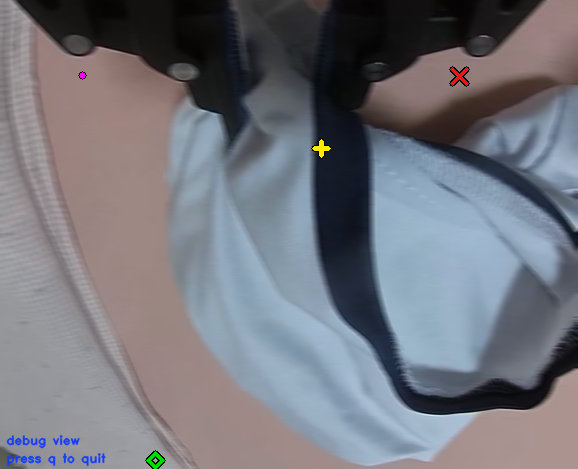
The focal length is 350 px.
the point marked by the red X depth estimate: 169 millimetres
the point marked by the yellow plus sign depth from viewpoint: 103 millimetres
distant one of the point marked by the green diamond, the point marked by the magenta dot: The point marked by the green diamond
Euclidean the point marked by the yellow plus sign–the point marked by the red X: 128 millimetres
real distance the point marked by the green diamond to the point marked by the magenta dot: 437 millimetres
